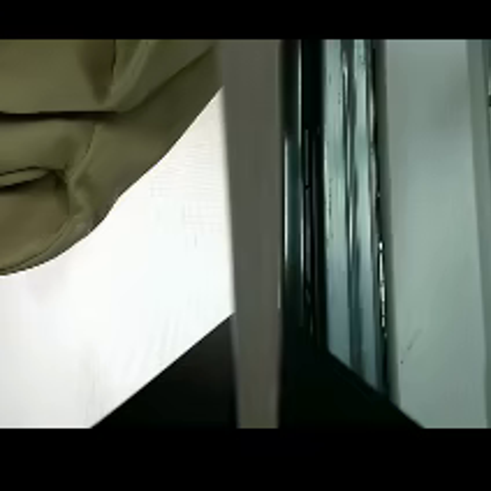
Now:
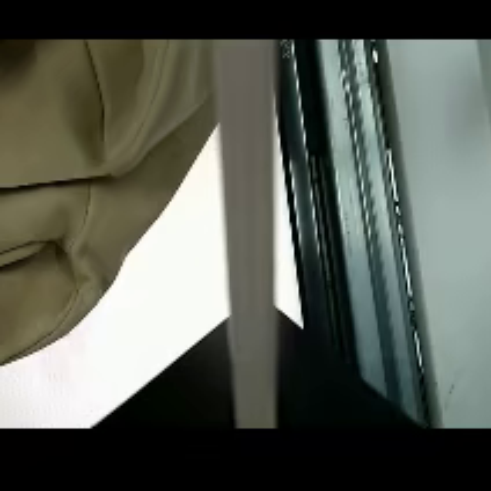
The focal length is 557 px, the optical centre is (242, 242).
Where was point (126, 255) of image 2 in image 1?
[119, 196]
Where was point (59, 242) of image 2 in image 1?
[60, 172]
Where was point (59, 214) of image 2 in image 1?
[64, 142]
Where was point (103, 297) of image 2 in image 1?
[92, 231]
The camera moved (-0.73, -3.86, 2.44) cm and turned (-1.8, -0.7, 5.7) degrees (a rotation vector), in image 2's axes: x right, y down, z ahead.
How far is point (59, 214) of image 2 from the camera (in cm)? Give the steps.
Same point in image 1: (64, 142)
Lens distortion: small
Corrected for the turn = (64, 142) rotated by (1.8, 0.7, -5.7) degrees = (61, 142)
Shift in y = 142 − 214 = -72 px
Pixels from centre = 142 − 242 = -100 px
Depth = (focal length × move down − pixels from centre × move ahead) / shift = (557 × (-3.86) − (-100) × 2.44) / (-72) = (-2150.02 − (-244)) / (-72) = -1906.02 / (-72) = 26.5 cm
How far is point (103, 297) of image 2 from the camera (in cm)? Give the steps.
Same point in image 1: (92, 231)
Lens distortion: small
Corrected for the turn = (92, 231) rotated by (1.8, 0.7, -5.7) degrees = (98, 228)
Shift in y = 228 − 297 = -69 px
Pixels from centre = 228 − 242 = -14 px
Depth = (focal length × move down − pixels from centre × move ahead) / shift = (557 × (-3.86) − (-14) × 2.44) / (-69) = (-2150.02 − (-34.16)) / (-69) = -2115.86 / (-69) = 30.7 cm
